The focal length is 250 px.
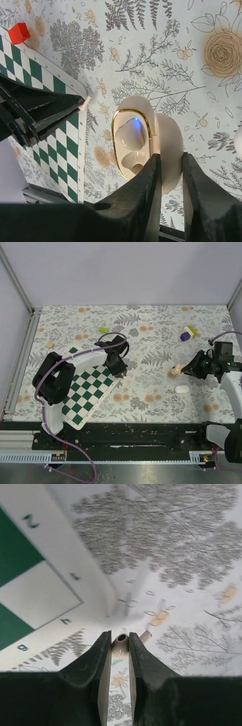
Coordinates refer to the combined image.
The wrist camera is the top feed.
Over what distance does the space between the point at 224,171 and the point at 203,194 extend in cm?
20.9

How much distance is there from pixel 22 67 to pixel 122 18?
0.315 metres

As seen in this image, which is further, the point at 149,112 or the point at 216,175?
the point at 216,175

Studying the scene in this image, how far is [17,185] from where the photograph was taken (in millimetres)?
914

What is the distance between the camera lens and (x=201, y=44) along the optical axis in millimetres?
236

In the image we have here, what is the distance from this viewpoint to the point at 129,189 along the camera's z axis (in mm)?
89

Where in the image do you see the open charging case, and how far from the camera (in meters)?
[134, 141], 0.145 meters

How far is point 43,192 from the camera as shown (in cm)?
79.4

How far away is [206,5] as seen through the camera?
220 mm

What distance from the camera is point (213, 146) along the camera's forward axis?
0.871 ft

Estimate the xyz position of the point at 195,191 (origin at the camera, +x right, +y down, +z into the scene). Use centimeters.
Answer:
(2.5, 2.4, 8.2)

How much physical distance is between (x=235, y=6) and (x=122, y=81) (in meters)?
0.176

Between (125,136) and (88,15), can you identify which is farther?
(88,15)

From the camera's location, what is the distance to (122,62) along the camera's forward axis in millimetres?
331

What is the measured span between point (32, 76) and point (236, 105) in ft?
1.380

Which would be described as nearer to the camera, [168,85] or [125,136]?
[125,136]

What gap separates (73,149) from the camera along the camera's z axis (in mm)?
516

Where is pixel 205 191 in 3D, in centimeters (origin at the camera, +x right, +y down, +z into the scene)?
(2.8, 2.4, 8.1)
